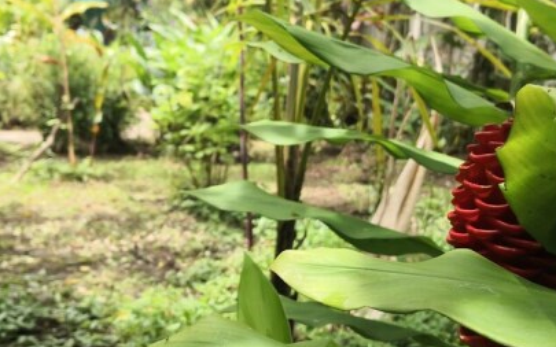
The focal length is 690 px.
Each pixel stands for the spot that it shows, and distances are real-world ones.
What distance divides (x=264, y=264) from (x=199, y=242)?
2.72 feet

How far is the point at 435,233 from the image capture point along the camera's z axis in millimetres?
3529

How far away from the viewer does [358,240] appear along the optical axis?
0.73 m

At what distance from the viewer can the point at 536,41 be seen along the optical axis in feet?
13.9

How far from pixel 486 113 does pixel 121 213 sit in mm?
3716

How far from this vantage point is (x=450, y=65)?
16.4ft

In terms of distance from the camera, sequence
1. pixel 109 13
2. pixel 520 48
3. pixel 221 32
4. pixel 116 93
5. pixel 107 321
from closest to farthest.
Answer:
pixel 520 48 → pixel 107 321 → pixel 221 32 → pixel 116 93 → pixel 109 13

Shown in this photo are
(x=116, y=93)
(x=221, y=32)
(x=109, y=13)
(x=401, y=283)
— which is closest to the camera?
(x=401, y=283)

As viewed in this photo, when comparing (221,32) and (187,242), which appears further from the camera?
(221,32)

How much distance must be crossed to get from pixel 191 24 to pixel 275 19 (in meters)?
4.69

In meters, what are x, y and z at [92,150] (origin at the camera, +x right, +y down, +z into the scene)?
(-1.58, -0.20, 5.88)

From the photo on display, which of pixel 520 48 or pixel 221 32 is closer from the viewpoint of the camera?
pixel 520 48

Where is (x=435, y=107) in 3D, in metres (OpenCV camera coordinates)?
(0.17, -0.07, 0.72)

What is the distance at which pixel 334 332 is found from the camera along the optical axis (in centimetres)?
224

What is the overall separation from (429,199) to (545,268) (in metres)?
3.74

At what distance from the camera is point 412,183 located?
173cm

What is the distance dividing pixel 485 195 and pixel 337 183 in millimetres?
4732

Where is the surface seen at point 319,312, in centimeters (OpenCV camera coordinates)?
(5, 16, 83)

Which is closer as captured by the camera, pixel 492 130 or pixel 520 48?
pixel 492 130

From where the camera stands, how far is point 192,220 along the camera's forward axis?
4116 millimetres

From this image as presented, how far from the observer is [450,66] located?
502 centimetres

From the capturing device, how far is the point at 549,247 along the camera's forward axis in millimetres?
468

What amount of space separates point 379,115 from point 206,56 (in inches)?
117
